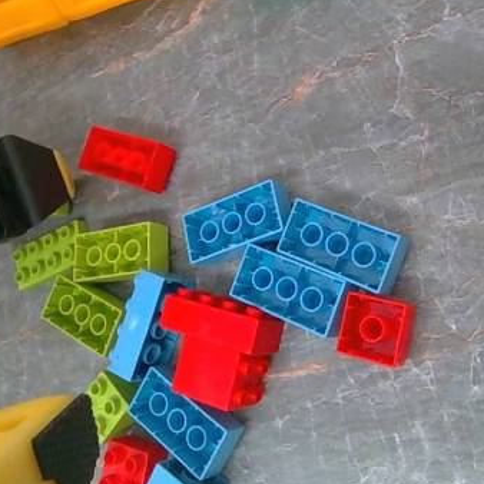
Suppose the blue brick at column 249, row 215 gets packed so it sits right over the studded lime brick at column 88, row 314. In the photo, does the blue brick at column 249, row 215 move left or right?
left

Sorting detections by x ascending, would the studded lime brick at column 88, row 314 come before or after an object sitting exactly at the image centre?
before

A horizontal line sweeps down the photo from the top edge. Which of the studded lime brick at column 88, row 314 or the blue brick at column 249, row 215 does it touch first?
the blue brick

